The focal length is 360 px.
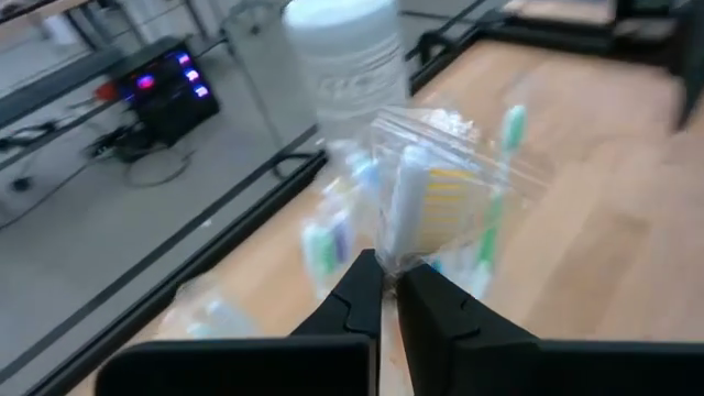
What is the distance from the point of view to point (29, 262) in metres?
1.797

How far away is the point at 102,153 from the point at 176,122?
0.592m

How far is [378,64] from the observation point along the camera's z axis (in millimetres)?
324

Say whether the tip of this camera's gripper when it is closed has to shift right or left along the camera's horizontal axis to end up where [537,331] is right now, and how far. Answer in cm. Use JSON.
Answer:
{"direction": "right", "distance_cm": 14.5}

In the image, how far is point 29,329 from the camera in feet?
4.941

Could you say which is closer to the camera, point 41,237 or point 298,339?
point 298,339

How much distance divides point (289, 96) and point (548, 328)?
90.72 inches

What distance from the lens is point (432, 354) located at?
0.069 m

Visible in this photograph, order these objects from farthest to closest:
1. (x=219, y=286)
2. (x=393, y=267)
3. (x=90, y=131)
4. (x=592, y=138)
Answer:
(x=90, y=131) > (x=592, y=138) > (x=219, y=286) > (x=393, y=267)

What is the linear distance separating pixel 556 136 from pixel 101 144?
2.760m

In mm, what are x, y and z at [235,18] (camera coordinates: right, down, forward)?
(-1168, -1800, 3473)

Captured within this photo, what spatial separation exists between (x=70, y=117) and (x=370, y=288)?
2948 mm

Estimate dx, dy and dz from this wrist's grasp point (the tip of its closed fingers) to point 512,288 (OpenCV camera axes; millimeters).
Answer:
(136, 62, 221)

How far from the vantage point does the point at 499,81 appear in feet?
1.805

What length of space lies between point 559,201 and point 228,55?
3223 millimetres

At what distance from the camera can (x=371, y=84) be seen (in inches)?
13.16

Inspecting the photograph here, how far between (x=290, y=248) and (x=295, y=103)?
202.3 cm

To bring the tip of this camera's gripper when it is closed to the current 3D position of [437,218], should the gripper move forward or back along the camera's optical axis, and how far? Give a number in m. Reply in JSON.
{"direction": "back", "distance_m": 0.018}

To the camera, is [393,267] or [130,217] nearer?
[393,267]

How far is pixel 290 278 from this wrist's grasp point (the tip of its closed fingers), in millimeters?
296

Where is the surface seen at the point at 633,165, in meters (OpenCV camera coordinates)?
(0.312, -0.040, 0.395)

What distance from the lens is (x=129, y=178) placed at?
2116 millimetres

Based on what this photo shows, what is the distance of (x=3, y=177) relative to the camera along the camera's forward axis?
2.429 meters

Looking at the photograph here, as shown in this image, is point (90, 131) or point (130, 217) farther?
point (90, 131)

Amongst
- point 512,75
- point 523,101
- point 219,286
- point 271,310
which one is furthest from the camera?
point 512,75

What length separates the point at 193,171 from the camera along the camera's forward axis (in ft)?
6.668

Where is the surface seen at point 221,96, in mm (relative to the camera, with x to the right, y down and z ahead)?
(-969, -765, 2580)
